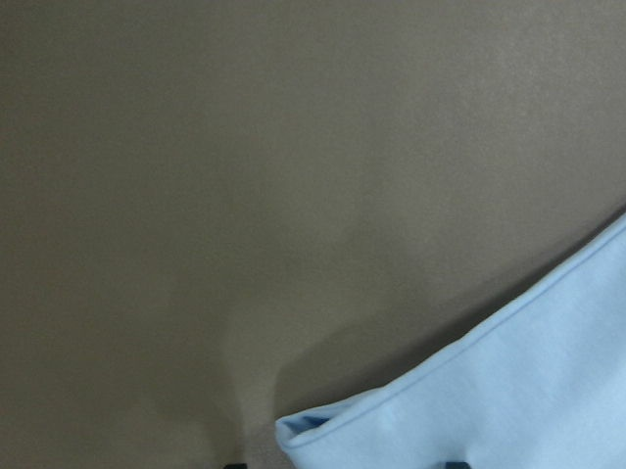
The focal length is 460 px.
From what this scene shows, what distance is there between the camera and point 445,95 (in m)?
0.167

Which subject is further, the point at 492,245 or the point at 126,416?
the point at 492,245

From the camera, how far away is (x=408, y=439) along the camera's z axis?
15.5 centimetres

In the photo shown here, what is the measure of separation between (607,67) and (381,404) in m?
0.158

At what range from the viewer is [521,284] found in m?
0.174

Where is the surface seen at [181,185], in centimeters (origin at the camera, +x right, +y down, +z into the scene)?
(-4.3, -1.6, 15.0)

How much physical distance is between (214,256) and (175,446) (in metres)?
0.065

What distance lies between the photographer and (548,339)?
6.60 inches

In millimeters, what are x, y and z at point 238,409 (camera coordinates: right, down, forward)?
(-25, 60, 155)

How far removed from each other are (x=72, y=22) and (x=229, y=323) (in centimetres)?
10.9

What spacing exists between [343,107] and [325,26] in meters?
0.028

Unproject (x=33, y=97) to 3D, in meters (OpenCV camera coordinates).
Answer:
(-0.087, -0.043, 0.141)

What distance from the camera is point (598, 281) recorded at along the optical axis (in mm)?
173

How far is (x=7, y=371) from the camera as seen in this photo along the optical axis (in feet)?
0.463

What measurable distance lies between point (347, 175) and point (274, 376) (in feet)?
0.244

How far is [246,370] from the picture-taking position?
6.11 inches

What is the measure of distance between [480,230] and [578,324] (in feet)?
0.168

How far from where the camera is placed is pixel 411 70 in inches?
6.49

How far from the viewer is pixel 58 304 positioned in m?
0.144

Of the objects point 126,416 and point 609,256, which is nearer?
point 126,416

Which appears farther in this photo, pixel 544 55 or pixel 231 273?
pixel 544 55
